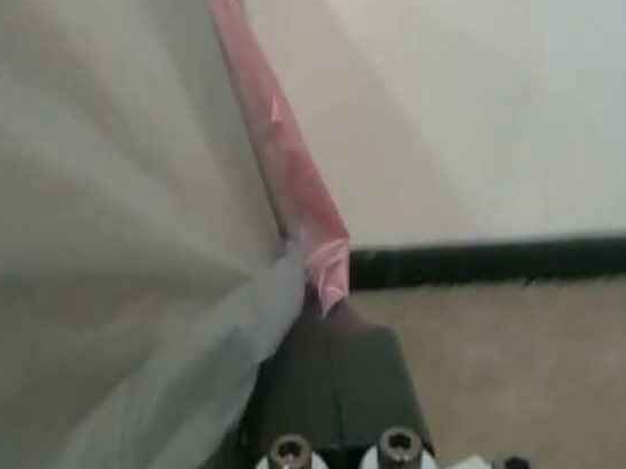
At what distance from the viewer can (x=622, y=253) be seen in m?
0.70

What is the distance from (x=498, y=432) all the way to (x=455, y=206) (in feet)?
0.71

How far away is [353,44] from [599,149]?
295 millimetres

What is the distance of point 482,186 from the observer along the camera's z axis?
0.69 meters

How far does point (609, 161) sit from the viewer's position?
659 millimetres

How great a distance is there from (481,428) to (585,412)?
11.0 cm

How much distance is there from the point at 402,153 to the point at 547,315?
23.4 centimetres

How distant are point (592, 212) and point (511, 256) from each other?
0.325 ft

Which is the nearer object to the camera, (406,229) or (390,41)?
(390,41)

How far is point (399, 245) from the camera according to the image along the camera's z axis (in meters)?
0.75

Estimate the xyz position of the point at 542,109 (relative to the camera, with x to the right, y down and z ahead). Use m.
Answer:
(0.256, -0.105, 0.640)

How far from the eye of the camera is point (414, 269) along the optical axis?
752 millimetres

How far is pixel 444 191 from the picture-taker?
0.70m

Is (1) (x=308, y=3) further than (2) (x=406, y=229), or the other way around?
(2) (x=406, y=229)

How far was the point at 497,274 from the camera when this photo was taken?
738mm

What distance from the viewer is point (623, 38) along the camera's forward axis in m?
0.59

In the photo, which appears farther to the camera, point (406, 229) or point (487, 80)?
point (406, 229)

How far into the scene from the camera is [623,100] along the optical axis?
2.049 ft

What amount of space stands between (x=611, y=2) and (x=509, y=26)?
0.318 feet

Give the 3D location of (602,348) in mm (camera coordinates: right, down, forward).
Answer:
(334, 99, 656)

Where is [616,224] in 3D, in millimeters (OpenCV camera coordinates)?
(368, -9, 695)
